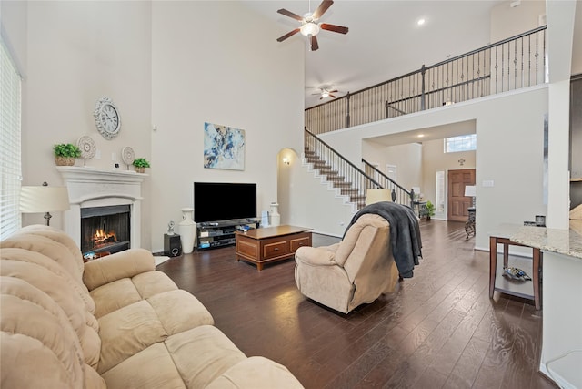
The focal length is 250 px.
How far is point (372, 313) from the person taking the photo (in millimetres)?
2512

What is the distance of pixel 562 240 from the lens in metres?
1.61

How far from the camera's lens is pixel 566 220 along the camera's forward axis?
7.09 ft

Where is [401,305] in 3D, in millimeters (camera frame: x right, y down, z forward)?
(1191, 1196, 2688)

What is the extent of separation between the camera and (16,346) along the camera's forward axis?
54cm

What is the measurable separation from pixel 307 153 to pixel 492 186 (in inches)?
209

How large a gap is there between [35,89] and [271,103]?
14.8 ft

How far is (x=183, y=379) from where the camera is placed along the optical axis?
106 cm

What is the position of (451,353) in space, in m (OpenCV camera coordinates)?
(1.23, 1.21, 1.91)

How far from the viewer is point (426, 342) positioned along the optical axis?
2047mm

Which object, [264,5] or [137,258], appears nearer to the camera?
[137,258]

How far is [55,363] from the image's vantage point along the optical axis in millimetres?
614

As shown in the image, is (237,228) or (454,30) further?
(454,30)

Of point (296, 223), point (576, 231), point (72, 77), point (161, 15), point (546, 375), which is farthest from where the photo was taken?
point (296, 223)

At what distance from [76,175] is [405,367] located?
436cm

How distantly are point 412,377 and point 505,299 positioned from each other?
197 centimetres

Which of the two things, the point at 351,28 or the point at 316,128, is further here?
the point at 316,128

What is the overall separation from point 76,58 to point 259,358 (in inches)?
187

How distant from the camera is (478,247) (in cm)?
509

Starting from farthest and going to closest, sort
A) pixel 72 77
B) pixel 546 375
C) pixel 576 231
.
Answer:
pixel 72 77 > pixel 576 231 > pixel 546 375

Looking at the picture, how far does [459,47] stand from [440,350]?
9.08 meters

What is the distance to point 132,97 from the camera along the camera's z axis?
4301 mm

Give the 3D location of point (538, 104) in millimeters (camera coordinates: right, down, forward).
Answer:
(4441, -1614, 4469)
